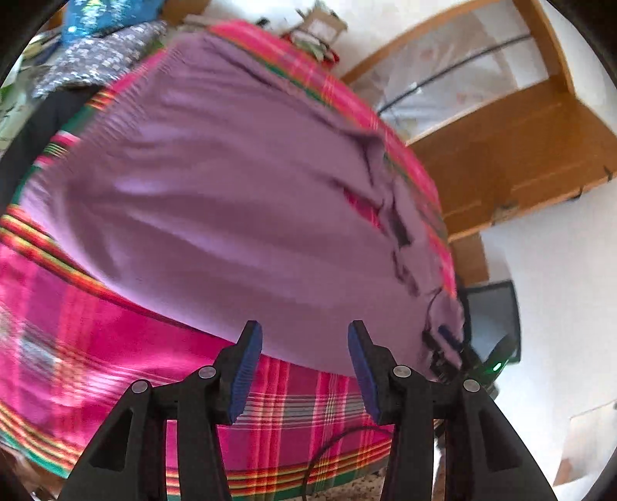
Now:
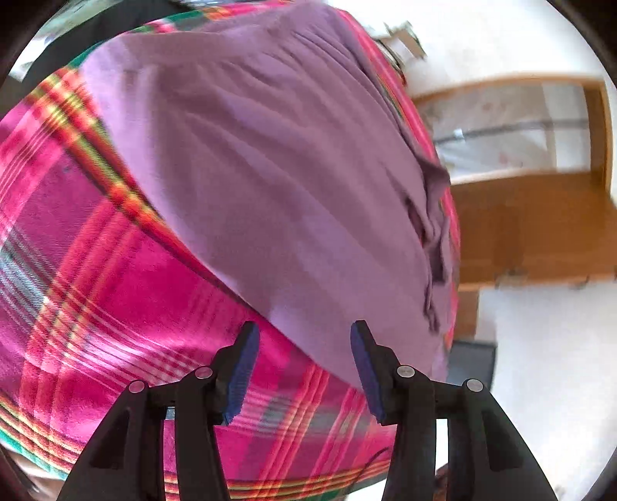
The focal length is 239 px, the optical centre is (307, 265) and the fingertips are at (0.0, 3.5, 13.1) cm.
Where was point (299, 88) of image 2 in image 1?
[181, 136]
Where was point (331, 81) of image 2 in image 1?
[224, 111]
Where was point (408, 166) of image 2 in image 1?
[332, 148]
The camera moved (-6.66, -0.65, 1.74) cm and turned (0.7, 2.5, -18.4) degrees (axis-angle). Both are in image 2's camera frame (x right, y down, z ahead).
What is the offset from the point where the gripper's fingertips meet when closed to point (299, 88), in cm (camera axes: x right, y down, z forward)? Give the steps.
Same point in image 1: (181, 136)
Lens distortion: too large to triangulate
Estimated depth ≈ 13.8 cm
Right of the camera ≈ -0.6 cm
Down from the camera ≈ -12.8 cm
From the fingertips = (right, down, depth) − fingertips = (-0.6, -12.8, 13.8) − (0.0, 3.5, 13.1) = (-0.6, -16.3, 0.7) cm
Would closing now pinch that exact spot? no
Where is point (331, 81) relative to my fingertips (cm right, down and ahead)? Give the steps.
Same point in image 1: (224, 111)
Lens distortion: too large to triangulate
Estimated depth ≈ 16.7 cm
Right of the camera ≈ 2.1 cm
Down from the camera ≈ -16.6 cm
From the fingertips = (right, down, depth) − fingertips = (2.1, -16.6, 16.7) − (0.0, 3.5, 13.1) = (2.1, -20.1, 3.6) cm
Would closing now pinch that exact spot? no
